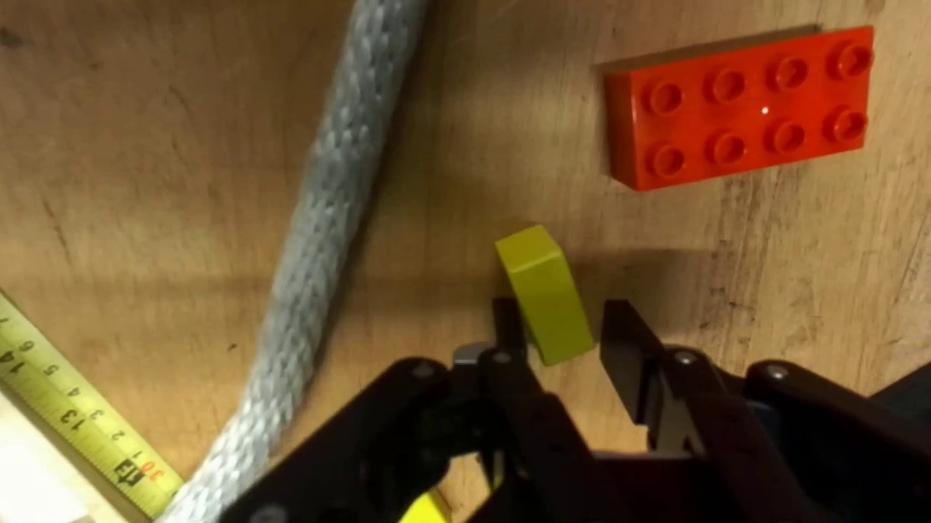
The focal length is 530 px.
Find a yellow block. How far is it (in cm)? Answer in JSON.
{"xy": [553, 304], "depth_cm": 15.0}
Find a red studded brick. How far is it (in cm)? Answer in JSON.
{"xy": [742, 108], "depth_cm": 13.9}
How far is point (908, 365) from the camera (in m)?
0.20
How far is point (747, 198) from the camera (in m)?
0.17
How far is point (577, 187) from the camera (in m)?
0.16
